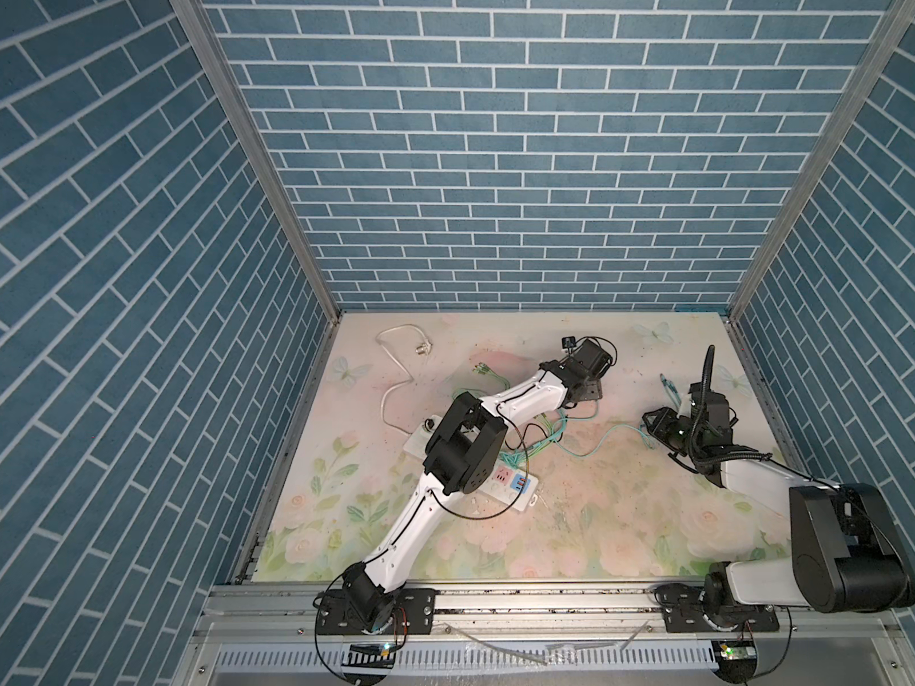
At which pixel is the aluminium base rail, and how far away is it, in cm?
(605, 630), 74.4 cm
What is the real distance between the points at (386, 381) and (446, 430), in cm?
50.8
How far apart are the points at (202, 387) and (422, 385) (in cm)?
45.5
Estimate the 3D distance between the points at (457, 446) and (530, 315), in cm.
67.3
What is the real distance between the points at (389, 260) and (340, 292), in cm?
20.9
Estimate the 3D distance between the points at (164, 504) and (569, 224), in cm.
96.5
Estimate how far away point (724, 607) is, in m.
0.693
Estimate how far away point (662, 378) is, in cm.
109.0
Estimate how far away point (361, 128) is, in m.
0.881
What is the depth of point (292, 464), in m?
0.937
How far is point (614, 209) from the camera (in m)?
1.021
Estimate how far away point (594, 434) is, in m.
0.989
